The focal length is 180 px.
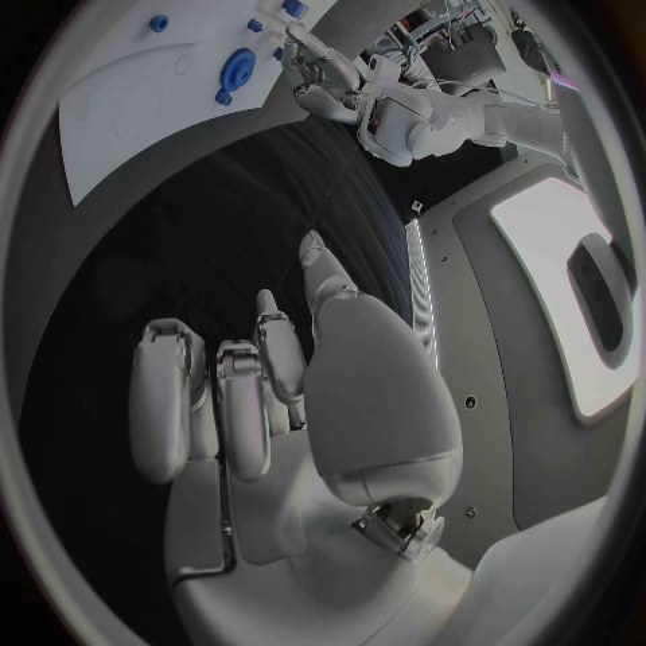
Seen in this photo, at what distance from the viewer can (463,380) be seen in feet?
3.677

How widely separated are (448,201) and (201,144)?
10.749 ft

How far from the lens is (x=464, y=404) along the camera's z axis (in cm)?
103.6

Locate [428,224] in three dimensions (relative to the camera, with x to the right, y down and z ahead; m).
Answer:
(1.738, -1.236, 2.375)

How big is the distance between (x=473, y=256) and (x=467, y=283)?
339 mm

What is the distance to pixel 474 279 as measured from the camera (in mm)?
1397

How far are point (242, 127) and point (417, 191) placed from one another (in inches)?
122.65

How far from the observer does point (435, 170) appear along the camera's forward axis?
2.059 m

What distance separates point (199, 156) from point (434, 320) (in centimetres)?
194.5

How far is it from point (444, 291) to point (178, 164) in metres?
2.124

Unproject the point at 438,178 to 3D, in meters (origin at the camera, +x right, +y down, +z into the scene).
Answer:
(1.883, -1.808, 2.128)

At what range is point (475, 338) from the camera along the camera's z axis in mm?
1178

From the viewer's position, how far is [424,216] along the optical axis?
2.558 meters

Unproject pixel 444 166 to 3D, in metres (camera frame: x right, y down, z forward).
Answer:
(1.920, -1.893, 1.951)

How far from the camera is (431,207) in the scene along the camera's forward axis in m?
2.493

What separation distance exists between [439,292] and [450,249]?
570 mm

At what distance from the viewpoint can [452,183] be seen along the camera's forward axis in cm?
206.3

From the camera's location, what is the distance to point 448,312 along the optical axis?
1489mm
